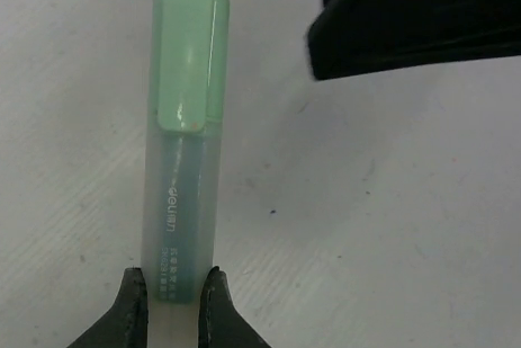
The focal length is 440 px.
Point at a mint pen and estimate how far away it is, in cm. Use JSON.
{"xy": [189, 37], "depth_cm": 12.4}
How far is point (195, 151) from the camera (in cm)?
13.0
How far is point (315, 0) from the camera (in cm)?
29.2
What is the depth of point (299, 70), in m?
0.277
